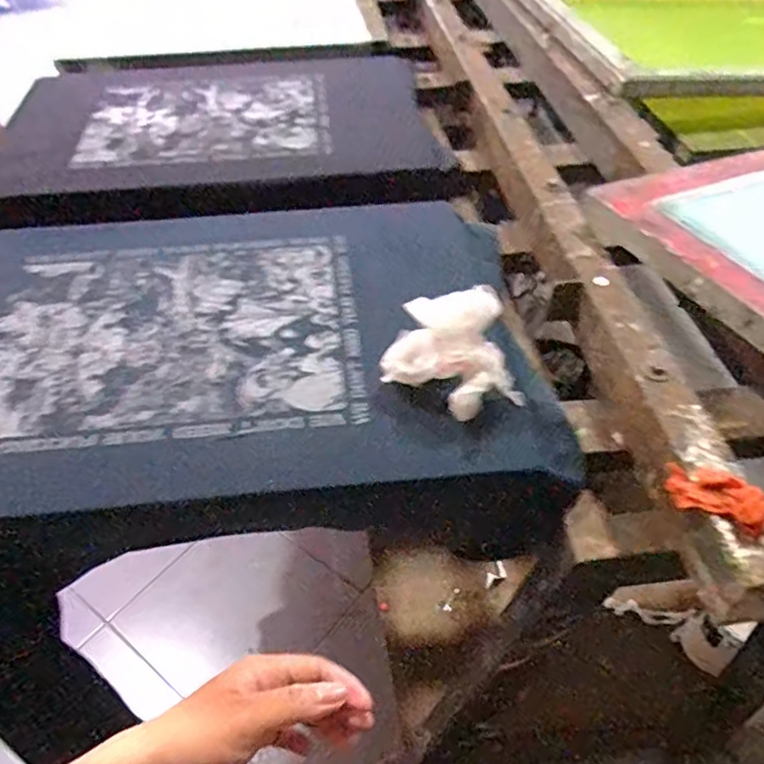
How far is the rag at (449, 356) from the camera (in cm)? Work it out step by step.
Edge pixels: (380, 379), (502, 353)
Real span ~ 10.1 cm
Apparent span = sqrt((502 - 380)**2 + (379 - 353)**2) = 125 px
Focal length ~ 620 px
Depth = focal length * real span / apparent span = 620 * 10.1 / 125 = 50.1 cm
